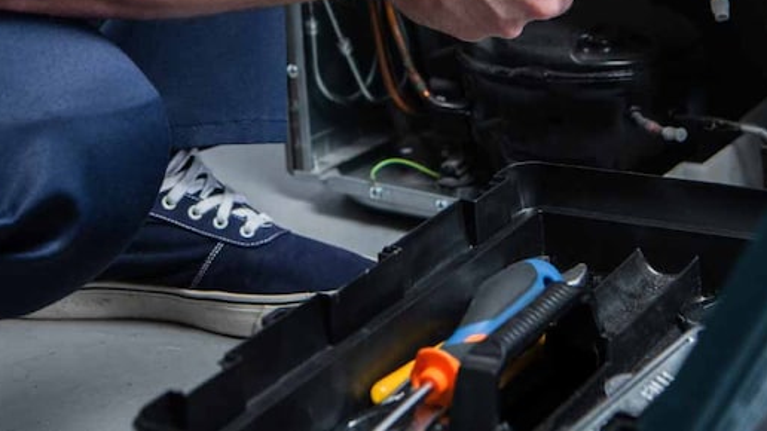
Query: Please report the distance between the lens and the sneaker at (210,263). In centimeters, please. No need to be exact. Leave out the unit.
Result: 154
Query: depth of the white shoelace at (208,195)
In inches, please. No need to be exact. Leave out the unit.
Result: 62
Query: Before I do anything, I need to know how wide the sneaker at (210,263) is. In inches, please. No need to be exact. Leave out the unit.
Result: 4
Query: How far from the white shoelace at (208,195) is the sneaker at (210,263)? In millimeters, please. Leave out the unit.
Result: 46
